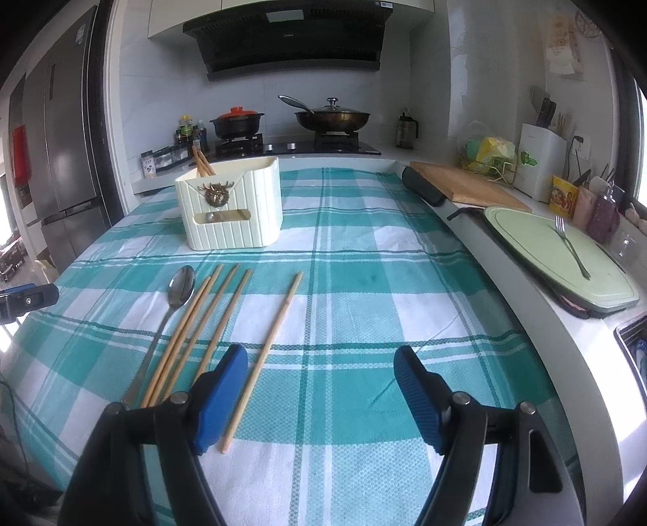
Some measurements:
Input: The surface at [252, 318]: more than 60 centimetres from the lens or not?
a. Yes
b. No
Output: b.
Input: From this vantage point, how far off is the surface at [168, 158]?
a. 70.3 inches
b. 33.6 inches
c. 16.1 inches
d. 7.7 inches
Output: b.
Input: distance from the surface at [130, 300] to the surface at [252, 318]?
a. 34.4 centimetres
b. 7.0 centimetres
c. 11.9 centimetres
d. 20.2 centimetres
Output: d.
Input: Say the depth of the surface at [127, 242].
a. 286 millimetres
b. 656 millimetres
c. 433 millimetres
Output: c.
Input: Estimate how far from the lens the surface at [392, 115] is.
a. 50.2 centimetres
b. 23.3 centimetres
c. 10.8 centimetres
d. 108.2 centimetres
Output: d.
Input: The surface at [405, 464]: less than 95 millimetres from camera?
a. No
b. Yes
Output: a.
